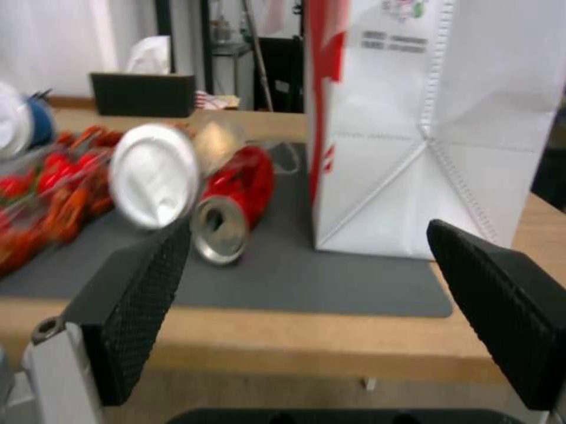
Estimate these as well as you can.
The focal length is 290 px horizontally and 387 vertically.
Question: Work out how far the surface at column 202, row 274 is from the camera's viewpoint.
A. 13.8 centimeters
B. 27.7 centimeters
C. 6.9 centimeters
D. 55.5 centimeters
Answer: B

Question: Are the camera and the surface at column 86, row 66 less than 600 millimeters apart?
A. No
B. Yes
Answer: A

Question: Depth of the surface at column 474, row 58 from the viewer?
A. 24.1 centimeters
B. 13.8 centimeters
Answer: A

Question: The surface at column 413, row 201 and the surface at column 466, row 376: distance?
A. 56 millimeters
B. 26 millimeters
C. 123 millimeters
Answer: C

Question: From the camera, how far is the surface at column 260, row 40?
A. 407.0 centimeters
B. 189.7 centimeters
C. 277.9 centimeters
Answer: C

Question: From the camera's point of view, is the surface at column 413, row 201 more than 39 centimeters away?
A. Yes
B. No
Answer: B

